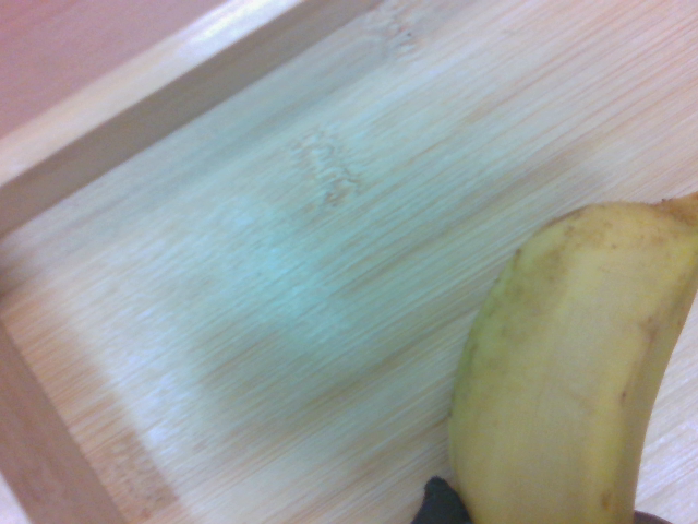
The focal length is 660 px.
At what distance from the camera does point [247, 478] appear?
Estimated at 15.4 cm.
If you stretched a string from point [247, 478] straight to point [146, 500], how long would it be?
2.3 cm
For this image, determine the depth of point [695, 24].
Roughly 15.8 cm from the viewpoint.
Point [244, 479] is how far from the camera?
Roughly 15.4 cm.
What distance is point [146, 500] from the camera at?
Its depth is about 15.2 cm.
